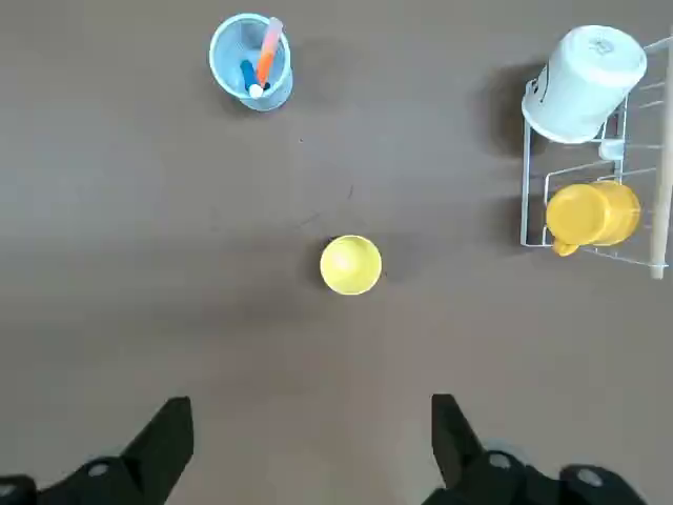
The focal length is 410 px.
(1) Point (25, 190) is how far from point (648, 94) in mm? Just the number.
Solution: 868
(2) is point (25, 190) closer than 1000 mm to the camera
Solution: yes
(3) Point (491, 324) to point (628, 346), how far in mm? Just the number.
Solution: 215
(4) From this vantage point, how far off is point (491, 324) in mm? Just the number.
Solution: 608
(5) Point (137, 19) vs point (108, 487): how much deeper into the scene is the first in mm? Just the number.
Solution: 442
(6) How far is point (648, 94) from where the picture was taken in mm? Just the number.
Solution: 545
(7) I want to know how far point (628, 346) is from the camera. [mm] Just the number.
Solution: 614
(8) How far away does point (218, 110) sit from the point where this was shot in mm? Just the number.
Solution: 553
